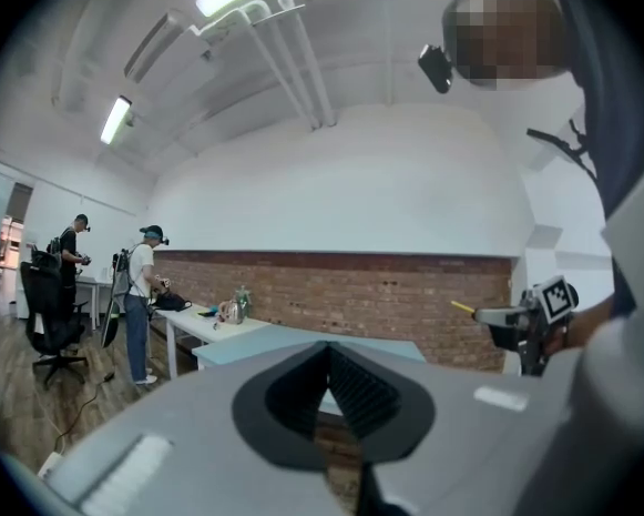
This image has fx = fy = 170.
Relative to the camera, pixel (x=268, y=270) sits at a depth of 1.53 m.
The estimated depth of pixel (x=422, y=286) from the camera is 1.15 m.
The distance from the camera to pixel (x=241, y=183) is 1.66 m.
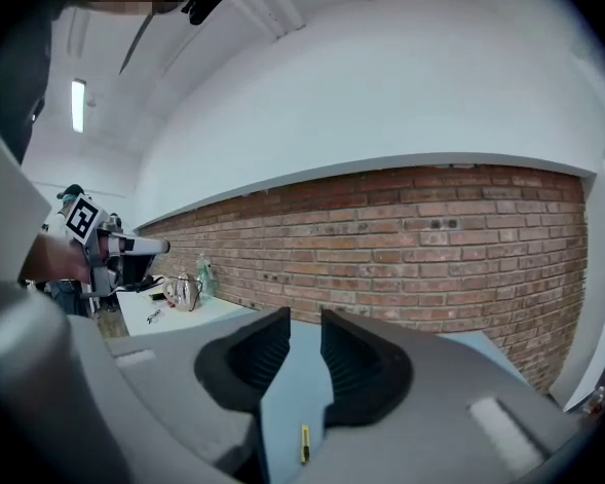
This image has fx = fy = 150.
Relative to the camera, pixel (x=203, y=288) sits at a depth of 0.90 m.
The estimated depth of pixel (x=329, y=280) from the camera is 0.65 m.
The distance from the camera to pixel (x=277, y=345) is 0.09 m.
